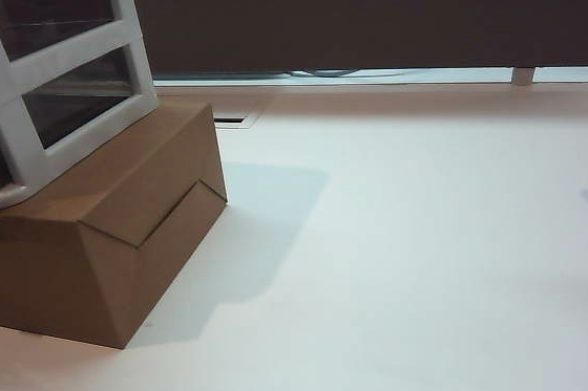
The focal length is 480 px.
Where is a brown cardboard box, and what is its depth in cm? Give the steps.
Location: (74, 262)
Edge pixels: (54, 182), (126, 343)
Size in the image = sqrt((126 - 54)**2 + (343 - 182)**2) = 176 px
True size ~ 10.2 cm
Depth = focal length * true size / size in the image = 480 * 10.2 / 176 = 27.8 cm
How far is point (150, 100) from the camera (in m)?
0.355
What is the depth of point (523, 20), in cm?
53.8
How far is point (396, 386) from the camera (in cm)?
24.8
